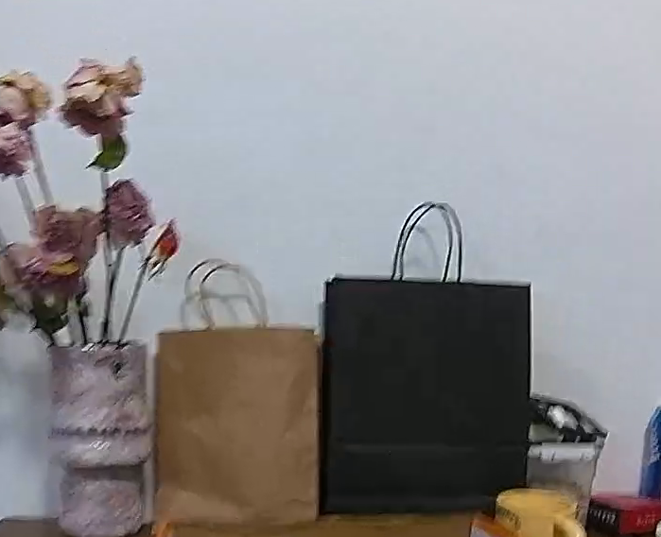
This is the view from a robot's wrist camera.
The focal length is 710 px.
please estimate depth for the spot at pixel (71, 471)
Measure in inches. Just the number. 31.3
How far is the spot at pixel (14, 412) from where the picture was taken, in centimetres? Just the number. 89.4
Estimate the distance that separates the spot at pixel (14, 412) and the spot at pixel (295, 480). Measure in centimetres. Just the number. 40.6
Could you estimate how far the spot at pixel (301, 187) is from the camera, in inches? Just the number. 37.7
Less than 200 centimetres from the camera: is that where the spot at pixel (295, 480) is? yes
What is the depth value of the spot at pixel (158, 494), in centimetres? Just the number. 84.8
